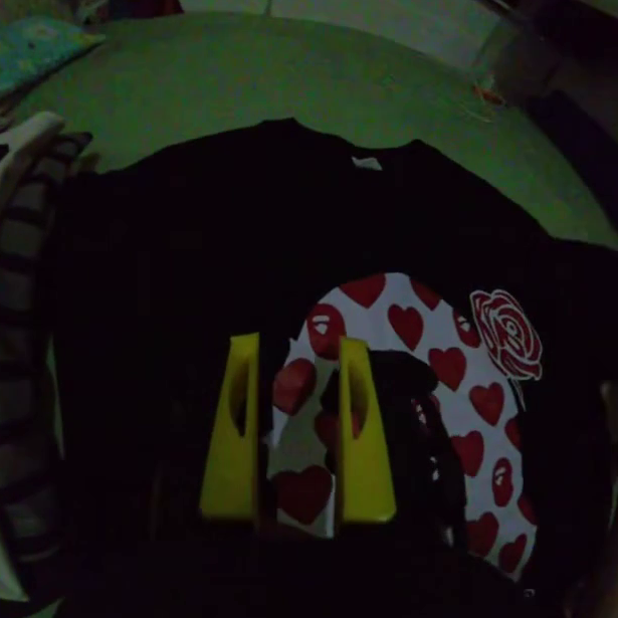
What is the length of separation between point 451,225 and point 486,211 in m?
0.13

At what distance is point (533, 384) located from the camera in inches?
14.36

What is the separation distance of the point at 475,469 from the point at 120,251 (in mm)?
539

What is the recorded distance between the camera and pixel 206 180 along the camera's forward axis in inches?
14.97

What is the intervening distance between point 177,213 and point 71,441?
11.98 inches

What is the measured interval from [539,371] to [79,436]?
65.1 cm

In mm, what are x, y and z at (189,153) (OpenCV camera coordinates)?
(-184, -253, 396)

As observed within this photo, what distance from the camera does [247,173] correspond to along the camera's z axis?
1.312 ft

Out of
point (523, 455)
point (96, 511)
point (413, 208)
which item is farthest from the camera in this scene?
point (413, 208)

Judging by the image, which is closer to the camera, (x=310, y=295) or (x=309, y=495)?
(x=309, y=495)

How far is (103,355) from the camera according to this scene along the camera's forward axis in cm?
26.1

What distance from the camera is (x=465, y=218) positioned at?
470mm

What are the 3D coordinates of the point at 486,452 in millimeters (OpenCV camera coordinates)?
(246, 184, 307)

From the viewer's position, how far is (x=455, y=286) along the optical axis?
40.7cm

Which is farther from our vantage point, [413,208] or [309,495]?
[413,208]

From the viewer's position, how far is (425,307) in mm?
378

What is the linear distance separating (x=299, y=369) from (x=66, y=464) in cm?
27.8

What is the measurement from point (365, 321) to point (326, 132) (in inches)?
14.86

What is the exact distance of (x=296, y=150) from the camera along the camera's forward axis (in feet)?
1.44

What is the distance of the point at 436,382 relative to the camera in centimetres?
33.6

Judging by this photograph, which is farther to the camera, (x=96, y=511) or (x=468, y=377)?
(x=468, y=377)

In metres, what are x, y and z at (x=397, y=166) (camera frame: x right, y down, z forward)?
(0.161, -0.267, 0.482)

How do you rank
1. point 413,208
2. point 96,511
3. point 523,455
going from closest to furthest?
1. point 96,511
2. point 523,455
3. point 413,208
